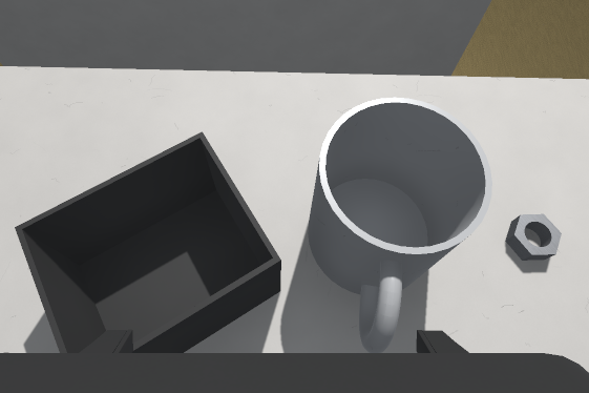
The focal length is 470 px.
Q1. does the gripper's pointing line pass within 40 mm of the mug located at <396, 200>
A1. no

Q2. How much left-right adjustment before the fingers are lined up with the nut located at <543, 232>? Tell me briefly.
A2. From here, 170 mm right.

Q3. Should the hand be moved left or right to match up with the bin located at <151, 254>? Answer in a sentence.
A3. I'm going with left.

Q4. Test item: indicate whether point <124, 324> is located left or right of the gripper. Tell me briefly.
A4. Going by the photo, left.

Q5. fingers -> point <271, 194>: lateral, vertical, depth? Answer in a sentence.
A5. Shift 3 mm left, 12 mm up and 164 mm forward.

Q6. Say how the jaws should travel, in their own frame, to arrive at point <185, 344>. Answer in a sentence.
A6. That's 49 mm left, 54 mm down and 93 mm forward.

